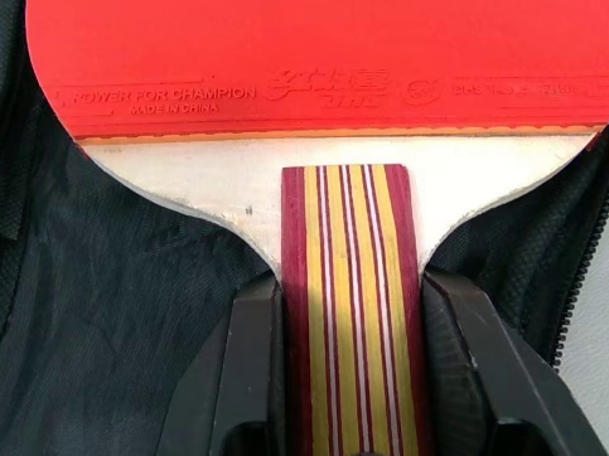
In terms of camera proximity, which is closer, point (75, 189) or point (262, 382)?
point (262, 382)

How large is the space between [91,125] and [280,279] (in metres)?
0.055

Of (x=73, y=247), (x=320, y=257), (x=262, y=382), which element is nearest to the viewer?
(x=262, y=382)

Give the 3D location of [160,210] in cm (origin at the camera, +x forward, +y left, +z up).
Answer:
(12.7, 3.7, 0.4)

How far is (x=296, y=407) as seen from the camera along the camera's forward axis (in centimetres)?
7.7

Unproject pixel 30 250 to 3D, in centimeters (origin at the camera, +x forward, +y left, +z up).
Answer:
(12.8, 7.1, -0.6)

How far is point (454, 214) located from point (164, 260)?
6.9 cm

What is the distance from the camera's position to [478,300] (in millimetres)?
75

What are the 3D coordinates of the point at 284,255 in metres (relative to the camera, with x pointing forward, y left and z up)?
(0.089, 0.004, -0.005)

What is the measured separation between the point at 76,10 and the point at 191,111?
0.038m

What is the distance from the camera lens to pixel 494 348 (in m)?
0.066

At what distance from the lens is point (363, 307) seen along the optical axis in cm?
8.2

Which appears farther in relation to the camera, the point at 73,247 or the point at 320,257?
the point at 73,247

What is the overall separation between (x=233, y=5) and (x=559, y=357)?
10.8cm

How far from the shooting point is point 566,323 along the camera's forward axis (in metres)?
0.112

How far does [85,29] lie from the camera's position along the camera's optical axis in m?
0.112

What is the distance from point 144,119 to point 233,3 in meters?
0.035

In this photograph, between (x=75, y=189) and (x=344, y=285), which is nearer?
(x=344, y=285)

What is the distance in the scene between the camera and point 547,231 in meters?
0.115

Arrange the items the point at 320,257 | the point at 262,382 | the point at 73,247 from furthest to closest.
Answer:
1. the point at 73,247
2. the point at 320,257
3. the point at 262,382

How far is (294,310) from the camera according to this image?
8.3 cm

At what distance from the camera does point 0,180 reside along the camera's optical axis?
13.3cm

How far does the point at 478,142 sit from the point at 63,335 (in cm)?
10.4
